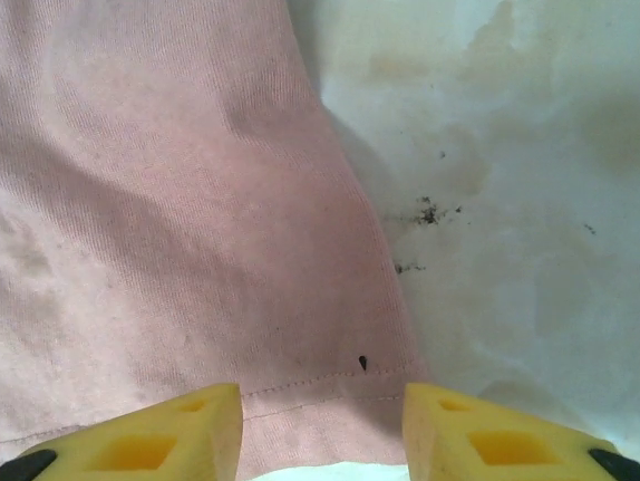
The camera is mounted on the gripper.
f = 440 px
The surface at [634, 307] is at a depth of 10.9 centimeters.
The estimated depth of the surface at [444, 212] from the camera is 11.2 centimeters.
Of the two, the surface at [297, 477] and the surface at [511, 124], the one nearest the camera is the surface at [511, 124].
